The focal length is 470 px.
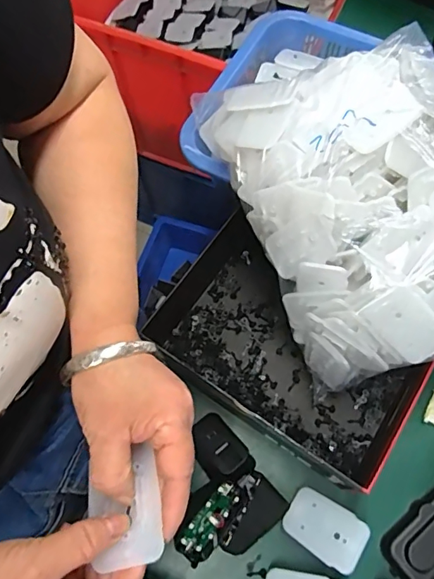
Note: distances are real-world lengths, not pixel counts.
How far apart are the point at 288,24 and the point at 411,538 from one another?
57.9 centimetres

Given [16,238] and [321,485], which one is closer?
[16,238]

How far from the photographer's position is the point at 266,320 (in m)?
0.524

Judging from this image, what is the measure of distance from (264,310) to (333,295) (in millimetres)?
120

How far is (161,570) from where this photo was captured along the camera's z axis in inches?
17.91

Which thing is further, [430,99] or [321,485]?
[321,485]

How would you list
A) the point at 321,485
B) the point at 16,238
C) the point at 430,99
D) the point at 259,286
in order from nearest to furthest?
the point at 16,238 < the point at 430,99 < the point at 321,485 < the point at 259,286

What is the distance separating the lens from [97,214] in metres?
0.312

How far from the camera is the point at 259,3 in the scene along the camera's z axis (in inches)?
40.95

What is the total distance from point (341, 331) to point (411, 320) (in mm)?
59

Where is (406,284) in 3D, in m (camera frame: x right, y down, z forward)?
(0.153, -0.005, 0.370)

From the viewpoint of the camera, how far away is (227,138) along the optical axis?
44.9cm

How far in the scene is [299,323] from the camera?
0.457 meters

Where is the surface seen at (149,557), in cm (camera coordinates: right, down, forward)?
(-3.8, 15.3, 28.1)

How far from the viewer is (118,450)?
0.915 ft

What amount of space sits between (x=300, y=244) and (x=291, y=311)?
7.4 cm

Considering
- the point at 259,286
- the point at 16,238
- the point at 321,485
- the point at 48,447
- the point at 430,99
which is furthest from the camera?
the point at 259,286

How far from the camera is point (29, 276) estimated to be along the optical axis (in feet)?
0.819

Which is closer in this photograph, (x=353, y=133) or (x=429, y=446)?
(x=353, y=133)

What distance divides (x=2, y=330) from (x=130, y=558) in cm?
15.0

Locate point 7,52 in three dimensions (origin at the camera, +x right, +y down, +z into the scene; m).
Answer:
(-0.114, -0.130, 0.261)

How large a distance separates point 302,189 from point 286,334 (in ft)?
0.581

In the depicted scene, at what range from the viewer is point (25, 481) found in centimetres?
35.8
